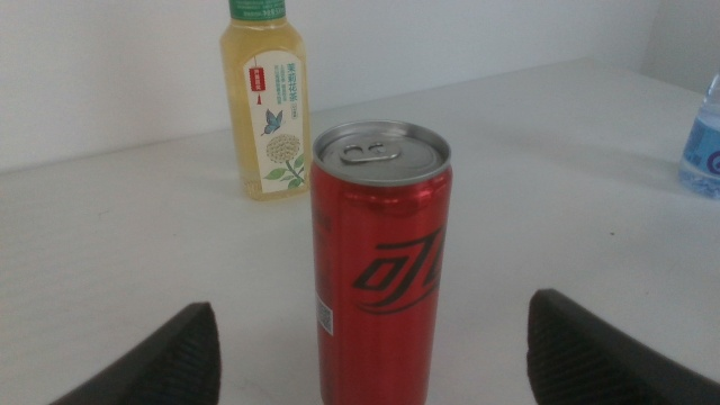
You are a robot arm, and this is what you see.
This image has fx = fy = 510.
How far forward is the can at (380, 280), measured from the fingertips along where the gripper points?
Approx. 7.3cm.
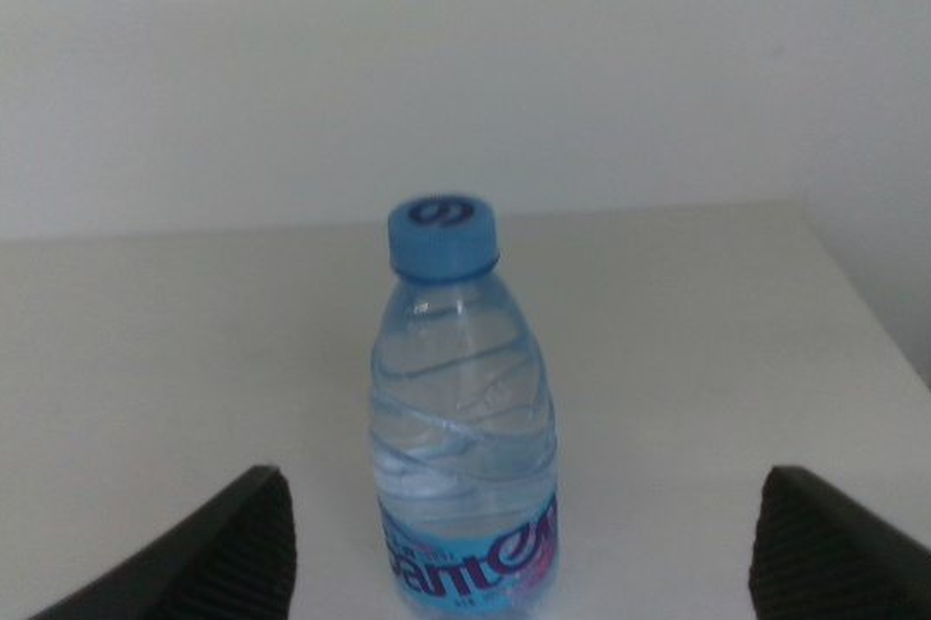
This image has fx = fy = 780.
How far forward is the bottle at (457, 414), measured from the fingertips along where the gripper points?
Approx. 10.1cm.
